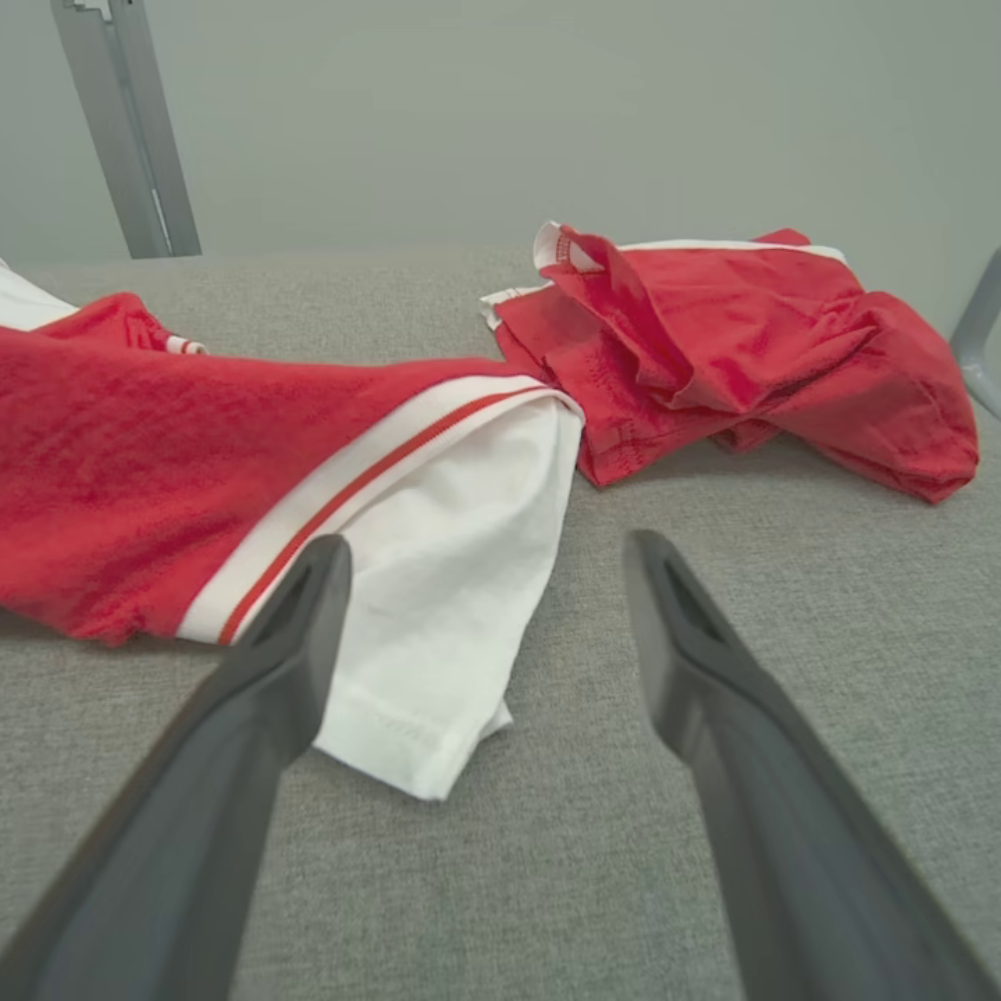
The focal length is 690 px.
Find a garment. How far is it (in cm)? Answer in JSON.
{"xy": [712, 338], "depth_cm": 25.2}
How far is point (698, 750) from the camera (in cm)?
8.1
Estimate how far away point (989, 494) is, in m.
0.268
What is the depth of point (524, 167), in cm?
68.0
